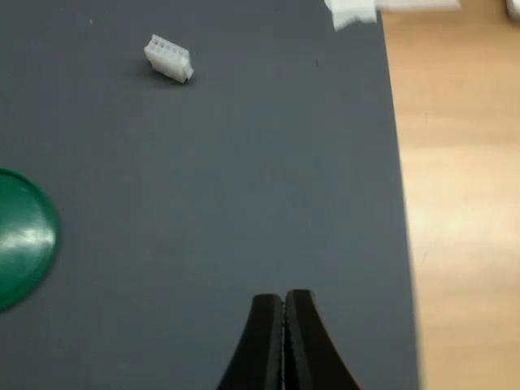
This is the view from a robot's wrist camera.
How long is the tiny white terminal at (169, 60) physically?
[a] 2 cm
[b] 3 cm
b
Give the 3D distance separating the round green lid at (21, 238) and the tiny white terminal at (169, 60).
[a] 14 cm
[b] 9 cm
a
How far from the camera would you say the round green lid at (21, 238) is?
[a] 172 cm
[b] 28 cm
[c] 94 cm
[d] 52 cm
b
